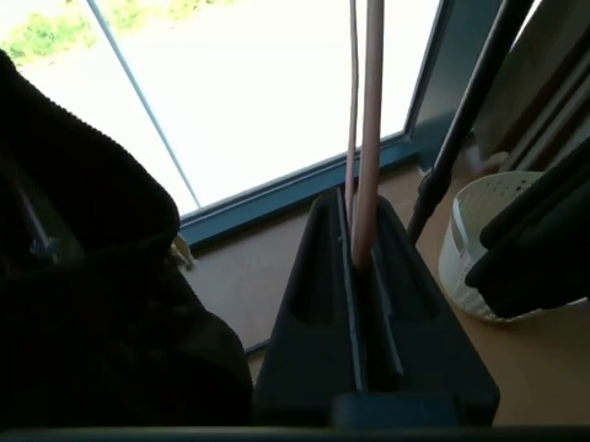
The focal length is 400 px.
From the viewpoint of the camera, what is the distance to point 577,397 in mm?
1016

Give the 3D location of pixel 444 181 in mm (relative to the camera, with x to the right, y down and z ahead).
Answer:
(164, -45, 427)

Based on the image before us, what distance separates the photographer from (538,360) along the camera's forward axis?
106.7 cm

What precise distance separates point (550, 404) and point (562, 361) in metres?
0.126

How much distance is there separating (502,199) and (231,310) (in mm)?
861

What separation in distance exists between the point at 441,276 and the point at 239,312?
0.619 m

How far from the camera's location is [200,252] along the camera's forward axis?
1.336 m

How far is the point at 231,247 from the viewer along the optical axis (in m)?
1.335

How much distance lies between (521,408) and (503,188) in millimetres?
599

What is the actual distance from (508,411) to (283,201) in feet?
2.973

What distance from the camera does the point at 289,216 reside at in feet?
4.510

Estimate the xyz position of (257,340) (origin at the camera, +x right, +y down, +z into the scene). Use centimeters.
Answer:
(-10.7, 34.6, 117.0)

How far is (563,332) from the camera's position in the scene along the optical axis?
1092mm

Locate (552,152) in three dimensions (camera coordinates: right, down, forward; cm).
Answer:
(79.5, -21.2, 117.0)

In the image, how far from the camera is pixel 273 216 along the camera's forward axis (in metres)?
1.363

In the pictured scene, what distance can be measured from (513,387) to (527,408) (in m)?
0.060

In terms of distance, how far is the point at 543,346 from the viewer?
1.082 m

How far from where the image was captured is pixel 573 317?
1.107m
